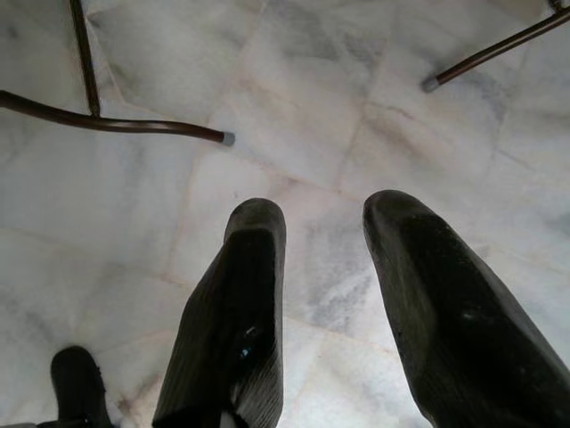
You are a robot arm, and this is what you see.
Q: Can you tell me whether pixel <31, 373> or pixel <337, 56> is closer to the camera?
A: pixel <31, 373>
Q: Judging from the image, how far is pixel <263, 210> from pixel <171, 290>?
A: approximately 62.1 centimetres
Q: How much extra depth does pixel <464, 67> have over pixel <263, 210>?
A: approximately 65.6 centimetres
